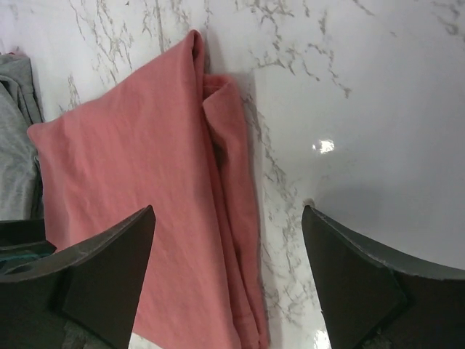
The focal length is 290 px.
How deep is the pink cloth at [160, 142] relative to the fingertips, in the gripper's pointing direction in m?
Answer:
Close to 0.053 meters.
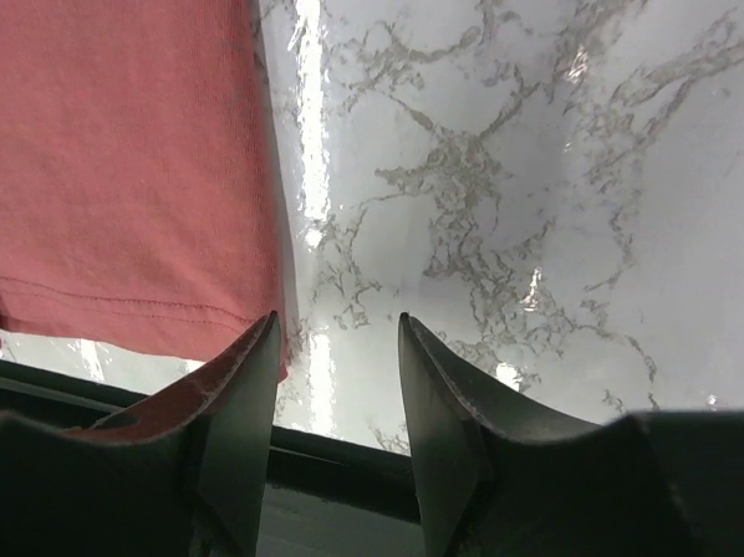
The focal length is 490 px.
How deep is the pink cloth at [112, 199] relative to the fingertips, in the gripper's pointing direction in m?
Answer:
Close to 0.048 meters.
